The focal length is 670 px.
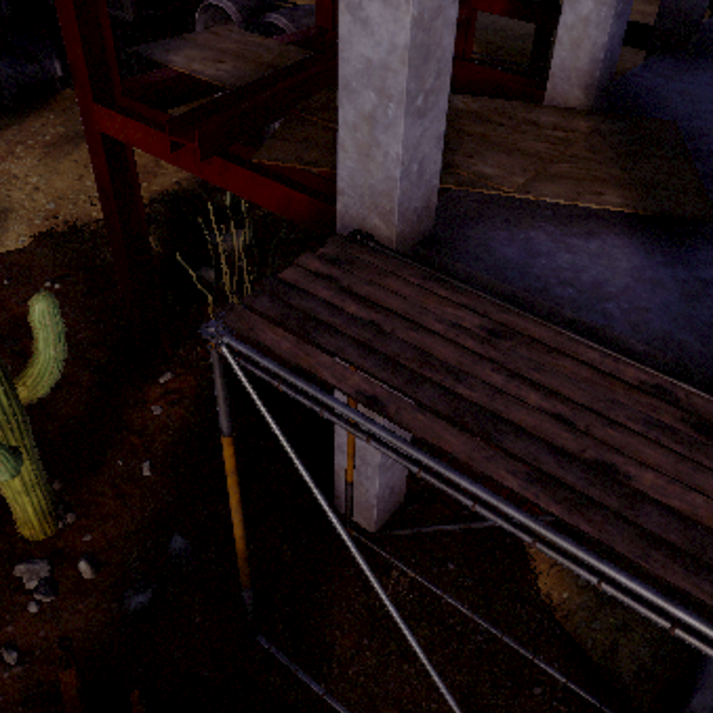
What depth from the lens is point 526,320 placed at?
4.48m

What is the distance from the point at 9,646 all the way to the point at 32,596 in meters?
0.52

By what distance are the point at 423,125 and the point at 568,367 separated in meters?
2.10

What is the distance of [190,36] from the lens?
8949mm

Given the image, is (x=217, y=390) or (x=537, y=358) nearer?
(x=537, y=358)

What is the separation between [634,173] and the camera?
6327mm

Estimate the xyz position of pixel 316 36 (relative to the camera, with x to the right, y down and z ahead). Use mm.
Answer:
(-577, -4766, 9594)

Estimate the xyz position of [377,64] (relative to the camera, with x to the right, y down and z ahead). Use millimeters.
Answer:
(155, -2050, 4507)

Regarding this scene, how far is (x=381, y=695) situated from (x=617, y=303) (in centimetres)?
428

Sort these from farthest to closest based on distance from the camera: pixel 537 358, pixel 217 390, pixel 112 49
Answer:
pixel 112 49 > pixel 217 390 > pixel 537 358

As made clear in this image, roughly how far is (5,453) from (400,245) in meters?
3.98

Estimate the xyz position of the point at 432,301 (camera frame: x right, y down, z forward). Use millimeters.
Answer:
(539, -396, 4636)

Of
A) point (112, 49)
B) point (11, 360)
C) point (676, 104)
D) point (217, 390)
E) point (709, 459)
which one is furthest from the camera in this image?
point (11, 360)

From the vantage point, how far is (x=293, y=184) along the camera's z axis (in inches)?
249

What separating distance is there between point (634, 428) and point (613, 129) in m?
4.64

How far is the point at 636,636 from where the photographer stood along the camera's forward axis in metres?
6.55

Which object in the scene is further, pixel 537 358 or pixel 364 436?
pixel 537 358

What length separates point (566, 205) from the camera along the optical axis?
6.20m

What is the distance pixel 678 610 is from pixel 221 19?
15603 mm

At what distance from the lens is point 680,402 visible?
3928mm

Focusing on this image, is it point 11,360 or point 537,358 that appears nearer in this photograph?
point 537,358

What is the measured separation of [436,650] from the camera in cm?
704

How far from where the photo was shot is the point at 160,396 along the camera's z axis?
951 cm
